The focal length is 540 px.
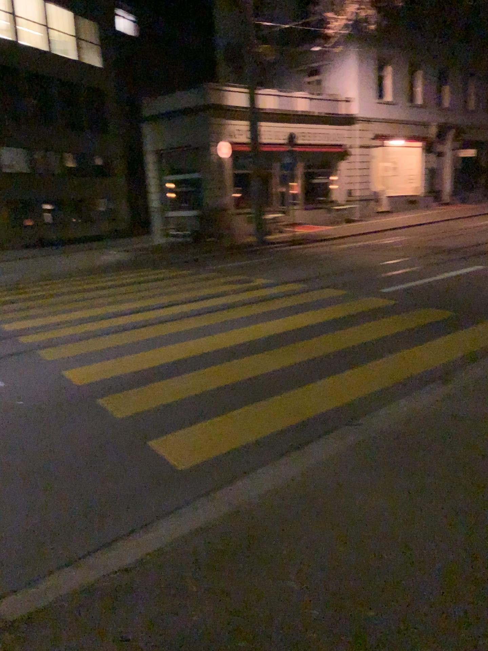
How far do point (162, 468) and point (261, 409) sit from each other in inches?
44.3

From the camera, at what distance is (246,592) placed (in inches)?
91.9

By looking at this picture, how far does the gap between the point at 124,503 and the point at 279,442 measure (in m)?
1.23

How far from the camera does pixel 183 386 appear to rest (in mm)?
4969

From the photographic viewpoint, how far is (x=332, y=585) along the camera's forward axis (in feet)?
7.71

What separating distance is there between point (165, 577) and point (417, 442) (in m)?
2.02

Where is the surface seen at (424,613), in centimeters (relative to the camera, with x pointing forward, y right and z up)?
(214, 72, -117)

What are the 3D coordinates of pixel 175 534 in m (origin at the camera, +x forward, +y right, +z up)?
(2.90, -0.36, -1.16)

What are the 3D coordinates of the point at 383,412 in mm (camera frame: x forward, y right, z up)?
(4359, 1135, -754)

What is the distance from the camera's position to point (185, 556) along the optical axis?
8.74ft

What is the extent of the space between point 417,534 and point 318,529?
1.61 ft

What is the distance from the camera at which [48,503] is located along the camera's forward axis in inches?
131

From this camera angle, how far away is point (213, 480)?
3494mm

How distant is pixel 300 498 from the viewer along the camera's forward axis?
3.13 metres

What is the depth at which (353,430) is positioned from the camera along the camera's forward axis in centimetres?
409

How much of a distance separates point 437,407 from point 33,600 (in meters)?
3.19

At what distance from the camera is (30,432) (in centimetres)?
425
